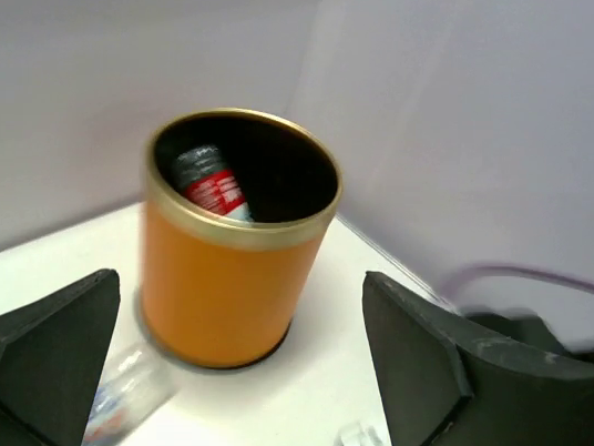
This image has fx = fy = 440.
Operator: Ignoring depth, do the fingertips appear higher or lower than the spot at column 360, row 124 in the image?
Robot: lower
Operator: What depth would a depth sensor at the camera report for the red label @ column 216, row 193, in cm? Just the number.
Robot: 50.5
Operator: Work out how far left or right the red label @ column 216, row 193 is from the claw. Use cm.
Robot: 4.0 to the left
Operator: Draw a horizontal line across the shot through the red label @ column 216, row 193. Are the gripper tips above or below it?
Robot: below
